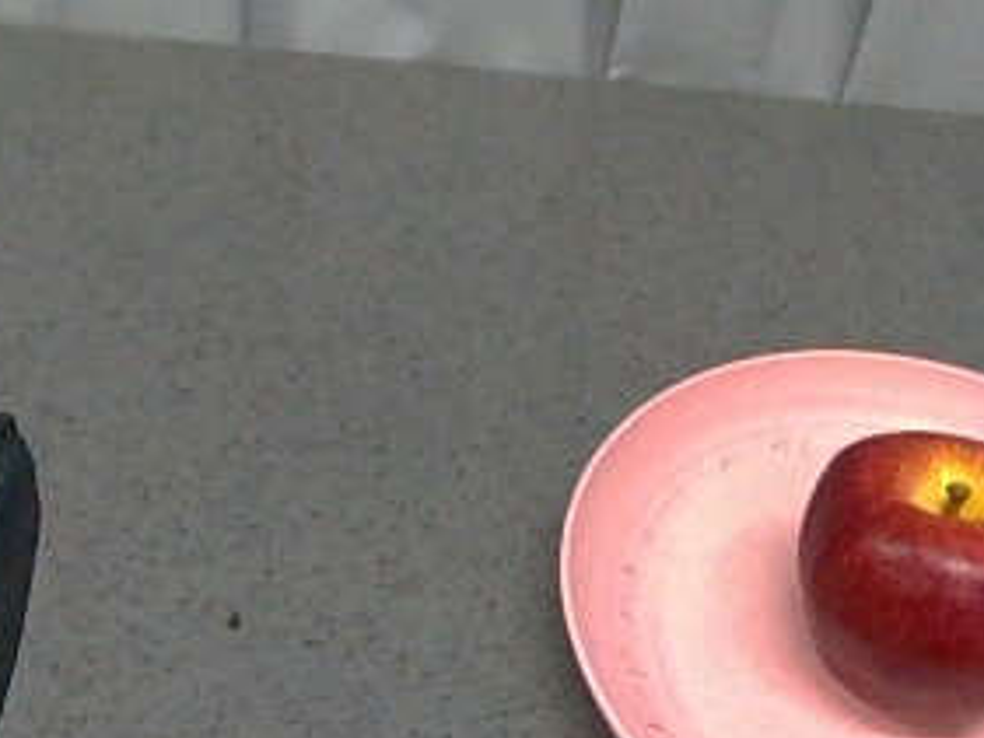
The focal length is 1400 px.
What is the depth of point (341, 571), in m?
0.465
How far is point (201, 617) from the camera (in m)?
0.446
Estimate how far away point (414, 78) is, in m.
0.757
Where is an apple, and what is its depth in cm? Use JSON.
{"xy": [936, 540], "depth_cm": 38.6}
